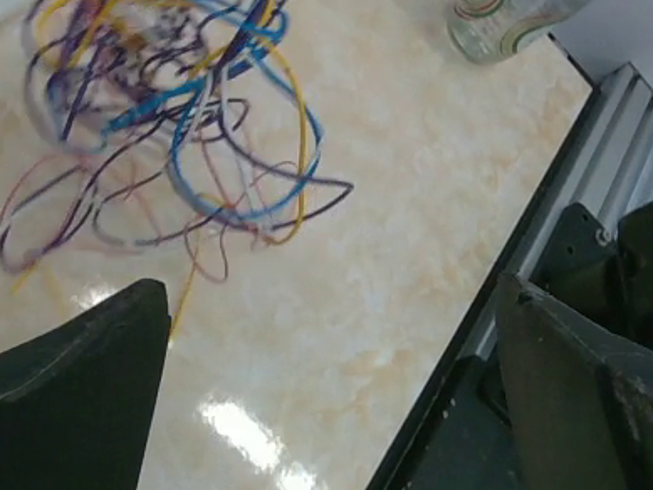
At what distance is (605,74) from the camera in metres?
0.67

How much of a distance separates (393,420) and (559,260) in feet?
0.64

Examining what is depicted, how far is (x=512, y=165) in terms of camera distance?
51.6 centimetres

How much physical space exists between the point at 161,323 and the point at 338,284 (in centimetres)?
25.7

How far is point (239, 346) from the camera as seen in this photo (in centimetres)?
35.6

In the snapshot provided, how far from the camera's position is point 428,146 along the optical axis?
18.69 inches

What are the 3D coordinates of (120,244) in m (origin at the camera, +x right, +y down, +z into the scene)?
(-0.106, -0.001, 0.338)

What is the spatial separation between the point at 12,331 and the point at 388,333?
0.696ft

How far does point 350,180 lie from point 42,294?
0.20m

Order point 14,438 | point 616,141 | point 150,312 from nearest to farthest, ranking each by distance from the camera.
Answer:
point 14,438
point 150,312
point 616,141

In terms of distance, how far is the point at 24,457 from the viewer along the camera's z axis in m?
0.08

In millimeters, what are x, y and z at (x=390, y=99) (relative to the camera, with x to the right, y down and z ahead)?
(46, -105, 468)

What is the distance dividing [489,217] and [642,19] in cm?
30.1

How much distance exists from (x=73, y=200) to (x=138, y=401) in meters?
0.23

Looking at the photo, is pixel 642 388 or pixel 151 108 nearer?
pixel 642 388

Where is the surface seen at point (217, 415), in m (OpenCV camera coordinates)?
(-0.056, 0.087, 0.339)

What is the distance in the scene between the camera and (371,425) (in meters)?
0.38

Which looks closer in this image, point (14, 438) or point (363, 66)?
point (14, 438)

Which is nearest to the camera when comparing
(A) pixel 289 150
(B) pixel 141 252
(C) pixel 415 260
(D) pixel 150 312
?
(D) pixel 150 312

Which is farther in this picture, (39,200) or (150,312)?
(39,200)

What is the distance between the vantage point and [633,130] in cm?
62.1

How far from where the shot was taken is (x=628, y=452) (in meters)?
0.08

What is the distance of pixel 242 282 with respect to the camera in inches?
14.45
